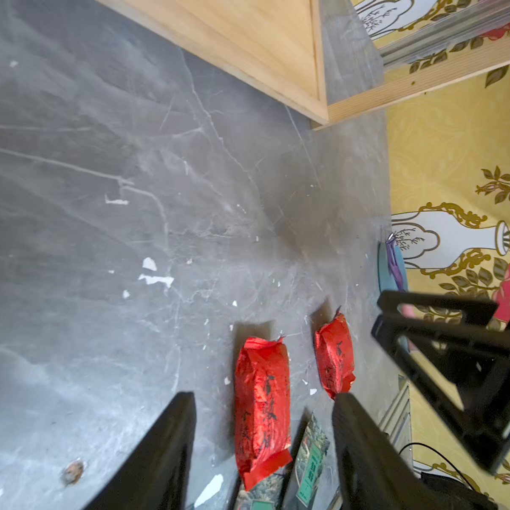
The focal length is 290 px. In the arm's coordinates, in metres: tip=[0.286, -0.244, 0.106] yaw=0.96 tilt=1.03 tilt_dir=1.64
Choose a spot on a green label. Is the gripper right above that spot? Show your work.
Green label: at (315, 455)
Where the gripper would land: (113, 357)
Error right in the picture ≈ 0.221 m
Error up in the picture ≈ -0.139 m
Picture right, in the arm's axes = (cos(yaw), sin(yaw)) = (cos(0.96), sin(0.96)) = (0.574, 0.819)
Picture up, in the arm's axes = (-sin(yaw), cos(yaw)) = (-0.819, 0.574)
Move = error right × picture right + error up × picture up = 0.221 × (0.574, 0.819) + (-0.139) × (-0.819, 0.574) = (0.241, 0.101) m
Goal = tip + move = (0.286, -0.244) + (0.241, 0.101) = (0.527, -0.143) m
Distance to move = √(0.241² + 0.101²) = 0.261 m
Lined up (within 0.02 m)? 0.261 ≥ 0.02, so no
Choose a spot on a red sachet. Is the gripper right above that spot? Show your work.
Red sachet: at (262, 370)
Where the gripper would land: (113, 357)
Error right in the picture ≈ 0.102 m
Error up in the picture ≈ -0.025 m
Picture right, in the arm's axes = (cos(yaw), sin(yaw)) = (cos(0.96), sin(0.96)) = (0.574, 0.819)
Picture up, in the arm's axes = (-sin(yaw), cos(yaw)) = (-0.819, 0.574)
Move = error right × picture right + error up × picture up = 0.102 × (0.574, 0.819) + (-0.025) × (-0.819, 0.574) = (0.079, 0.069) m
Goal = tip + move = (0.286, -0.244) + (0.079, 0.069) = (0.365, -0.175) m
Distance to move = √(0.079² + 0.069²) = 0.105 m
Lined up (within 0.02 m)? 0.105 ≥ 0.02, so no
